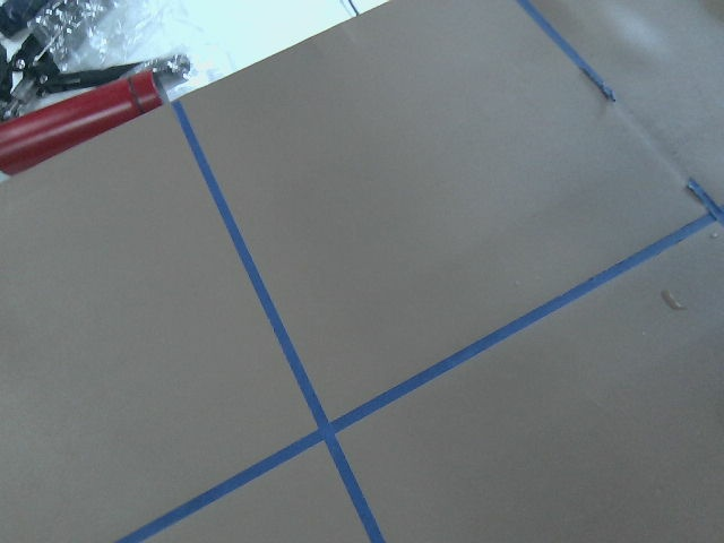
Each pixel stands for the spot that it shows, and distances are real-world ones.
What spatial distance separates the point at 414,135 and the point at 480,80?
0.097m

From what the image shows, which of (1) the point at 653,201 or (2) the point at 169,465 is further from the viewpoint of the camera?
(1) the point at 653,201

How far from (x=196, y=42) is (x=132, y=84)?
0.490ft

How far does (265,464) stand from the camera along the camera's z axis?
431mm

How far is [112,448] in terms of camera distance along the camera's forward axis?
44.7 centimetres

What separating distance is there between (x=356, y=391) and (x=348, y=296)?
8.7cm

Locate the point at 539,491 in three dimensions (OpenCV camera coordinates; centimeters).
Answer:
(13.6, 16.8, 40.6)

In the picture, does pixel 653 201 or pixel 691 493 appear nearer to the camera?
pixel 691 493

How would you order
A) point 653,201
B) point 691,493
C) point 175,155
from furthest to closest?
point 175,155
point 653,201
point 691,493

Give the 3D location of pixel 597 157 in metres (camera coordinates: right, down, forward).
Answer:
(0.230, -0.114, 0.513)

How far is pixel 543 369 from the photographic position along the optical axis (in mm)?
441

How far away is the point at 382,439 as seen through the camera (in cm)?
43.1

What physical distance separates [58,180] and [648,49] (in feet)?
2.110

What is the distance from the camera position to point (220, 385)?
1.509 ft

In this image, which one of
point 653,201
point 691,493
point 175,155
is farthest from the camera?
point 175,155

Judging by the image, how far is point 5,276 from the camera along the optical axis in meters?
0.520

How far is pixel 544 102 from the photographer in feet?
1.781

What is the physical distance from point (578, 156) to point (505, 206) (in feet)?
0.301

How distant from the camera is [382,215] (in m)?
0.510

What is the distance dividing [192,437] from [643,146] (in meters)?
0.498

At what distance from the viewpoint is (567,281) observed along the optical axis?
46.8 centimetres

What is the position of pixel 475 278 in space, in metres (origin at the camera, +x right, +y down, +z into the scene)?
(0.102, 0.004, 0.477)

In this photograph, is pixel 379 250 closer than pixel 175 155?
Yes
